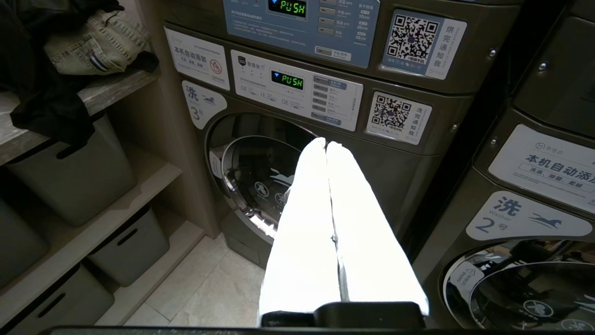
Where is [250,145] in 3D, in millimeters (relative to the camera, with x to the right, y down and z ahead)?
(-123, -70, 837)

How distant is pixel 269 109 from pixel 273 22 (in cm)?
19.3

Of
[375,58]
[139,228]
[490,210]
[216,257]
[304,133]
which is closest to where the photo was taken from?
[375,58]

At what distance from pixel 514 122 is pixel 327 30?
0.328 meters

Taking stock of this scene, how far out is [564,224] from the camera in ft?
1.674

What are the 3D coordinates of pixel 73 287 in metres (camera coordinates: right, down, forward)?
(-0.730, 0.386, 1.002)

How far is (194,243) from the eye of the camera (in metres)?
1.402

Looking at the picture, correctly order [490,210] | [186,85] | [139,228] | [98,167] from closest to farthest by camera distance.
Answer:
[490,210] → [186,85] → [98,167] → [139,228]

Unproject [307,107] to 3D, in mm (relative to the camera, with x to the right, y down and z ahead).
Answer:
(24, -129, 624)

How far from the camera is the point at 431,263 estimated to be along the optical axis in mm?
773

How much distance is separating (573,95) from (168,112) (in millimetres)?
920

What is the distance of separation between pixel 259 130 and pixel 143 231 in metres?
0.727

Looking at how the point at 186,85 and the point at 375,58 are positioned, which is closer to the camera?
the point at 375,58

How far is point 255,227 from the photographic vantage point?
41.56 inches

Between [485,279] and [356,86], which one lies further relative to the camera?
[485,279]

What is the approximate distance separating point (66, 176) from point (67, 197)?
0.250 ft

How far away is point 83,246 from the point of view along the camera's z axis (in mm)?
936

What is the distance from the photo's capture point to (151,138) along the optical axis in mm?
1104

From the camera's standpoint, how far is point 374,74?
0.513 metres

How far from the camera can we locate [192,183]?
3.837ft

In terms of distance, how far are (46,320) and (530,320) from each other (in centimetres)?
135.8

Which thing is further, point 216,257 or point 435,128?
point 216,257

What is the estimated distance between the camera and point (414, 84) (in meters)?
0.494
